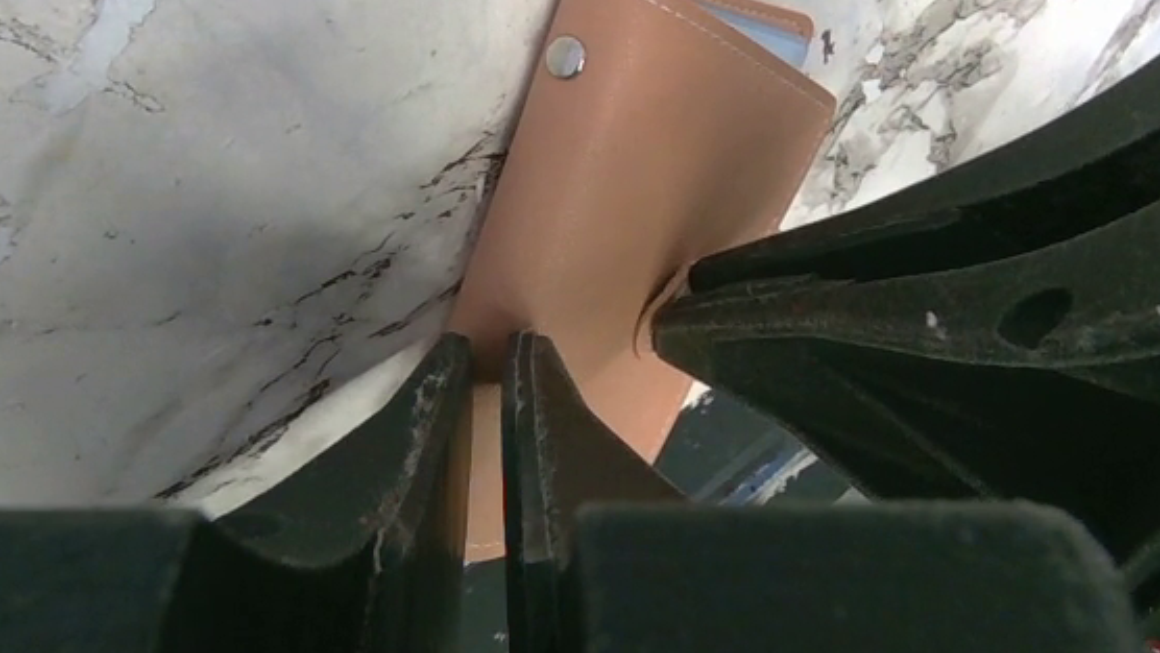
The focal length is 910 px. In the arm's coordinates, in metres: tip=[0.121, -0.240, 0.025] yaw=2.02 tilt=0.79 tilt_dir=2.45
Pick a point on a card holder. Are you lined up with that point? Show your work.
Card holder: pixel (670, 132)
Where the gripper would land if it went straight down: (444, 314)
Gap right in the image ≈ 0.034 m
Gap up in the image ≈ 0.030 m
Image right, in the arm's axes = (cos(yaw), sin(yaw)) = (cos(2.02), sin(2.02)) = (-0.434, 0.901)
Image up, in the arm's axes = (-sin(yaw), cos(yaw)) = (-0.901, -0.434)
Move = gap right × image right + gap up × image up = 0.034 × (-0.434, 0.901) + 0.030 × (-0.901, -0.434) = (-0.042, 0.018) m
New position = tip + move = (0.121, -0.240) + (-0.042, 0.018) = (0.079, -0.222) m
Length of the move = √((-0.042)² + 0.018²) = 0.046 m
Lined up (within 0.02 m)? 0.046 ≥ 0.02, so no
